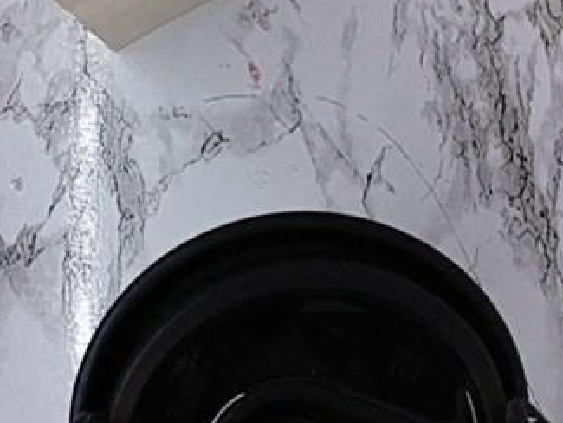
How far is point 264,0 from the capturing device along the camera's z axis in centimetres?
25.5

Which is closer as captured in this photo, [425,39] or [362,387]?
[362,387]

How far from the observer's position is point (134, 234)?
0.841ft

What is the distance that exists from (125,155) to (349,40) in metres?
0.11

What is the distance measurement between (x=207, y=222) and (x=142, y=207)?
0.096 ft

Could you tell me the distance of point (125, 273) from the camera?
0.841 ft

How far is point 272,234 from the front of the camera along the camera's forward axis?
10.6 cm

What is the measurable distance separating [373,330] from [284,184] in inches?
6.32

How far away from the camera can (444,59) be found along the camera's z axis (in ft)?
0.83

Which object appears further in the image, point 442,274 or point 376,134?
point 376,134

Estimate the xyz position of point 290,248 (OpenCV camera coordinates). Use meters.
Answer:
(0.002, 0.007, 0.106)

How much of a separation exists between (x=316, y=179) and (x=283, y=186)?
1.4 centimetres

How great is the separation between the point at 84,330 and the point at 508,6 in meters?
0.24

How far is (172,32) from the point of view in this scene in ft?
0.84

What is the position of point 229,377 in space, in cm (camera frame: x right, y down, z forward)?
(-0.8, 2.7, 9.5)

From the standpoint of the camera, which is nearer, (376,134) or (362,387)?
(362,387)

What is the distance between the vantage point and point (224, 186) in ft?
0.84

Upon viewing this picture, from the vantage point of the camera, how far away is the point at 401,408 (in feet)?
0.31

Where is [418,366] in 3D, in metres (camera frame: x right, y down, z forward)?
(0.023, 0.027, 0.098)

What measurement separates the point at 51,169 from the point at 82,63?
5.0 cm

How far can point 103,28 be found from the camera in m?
0.23
